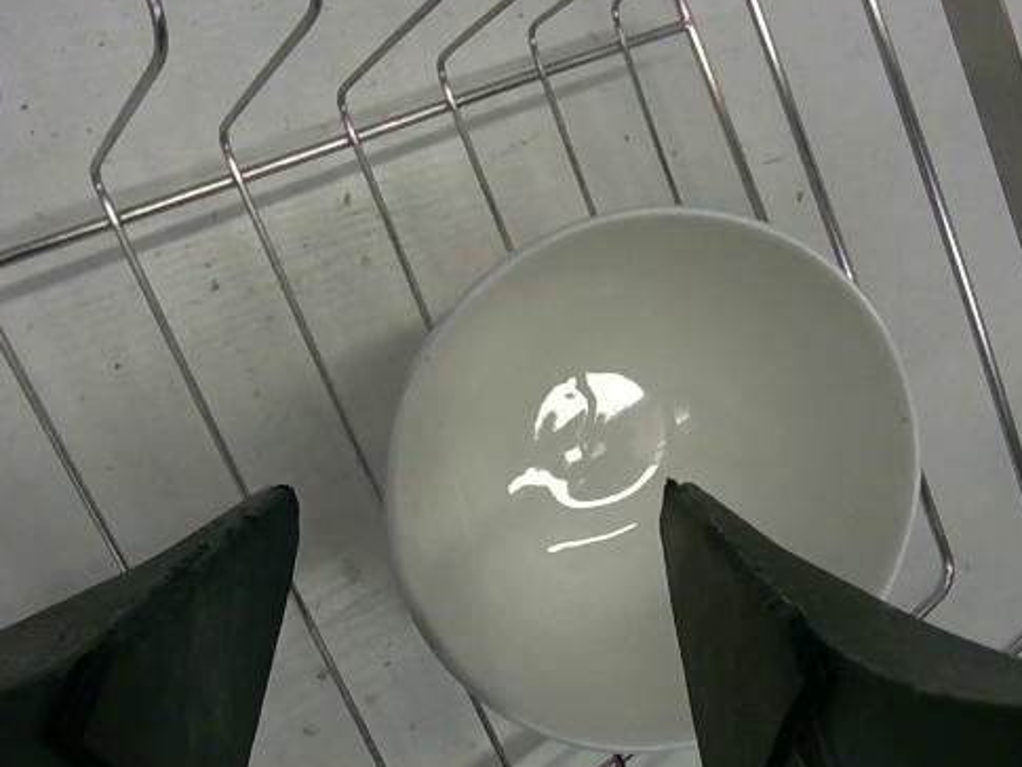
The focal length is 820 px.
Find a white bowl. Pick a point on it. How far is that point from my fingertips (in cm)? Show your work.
Where the fingertips would meet: at (490, 492), depth ≈ 14.8 cm
White bowl: at (650, 374), depth ≈ 19.7 cm
Forward = object depth - fingertip depth = 19.7 - 14.8 = 4.9 cm
Right of the fingertips ≈ 3.6 cm
Down from the fingertips ≈ -2.0 cm
Straight-line distance = √(forward² + right² + down²) = √(4.9² + 3.6² + (-2.0)²) = 6.4 cm
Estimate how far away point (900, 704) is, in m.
0.06
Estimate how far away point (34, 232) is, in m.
0.20
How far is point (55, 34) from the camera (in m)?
0.21
